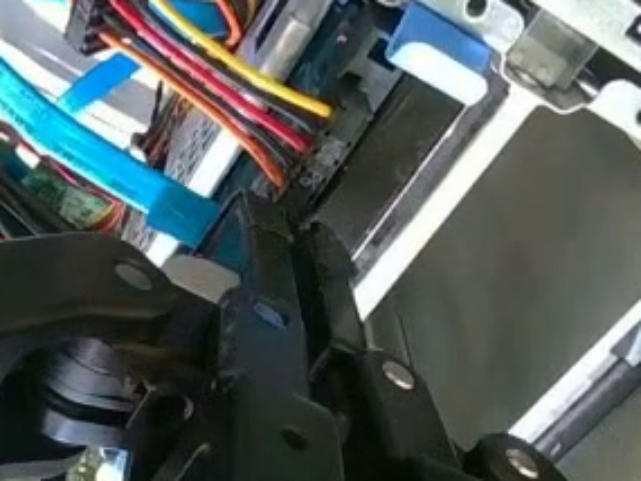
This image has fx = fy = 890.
[request] what is distance between point <68, 403> and point <538, 300>
(in m)
[reply] 0.146
[request] If I'm looking through this camera, how far away is point <68, 403>, in m?
[reply] 0.109
[request] Can you tell me whether point <635, 434> or point <408, 410> is closer to the camera?
[reply] point <408, 410>
[request] how far away is point <520, 286> from point <75, 95>
(in m)
[reply] 0.131
[request] Let me know the depth of point <75, 95>. (in m)
[reply] 0.244
[request] Please give distance of point <635, 434> from point <284, 419>. (in m)
[reply] 0.105
[request] Is the distance from the camera to point <520, 286> smaller than the distance from the camera to point <284, 419>? True or false?
[reply] false
[request] How far is point <538, 300> from where the picture was taken, in m?
[reply] 0.227
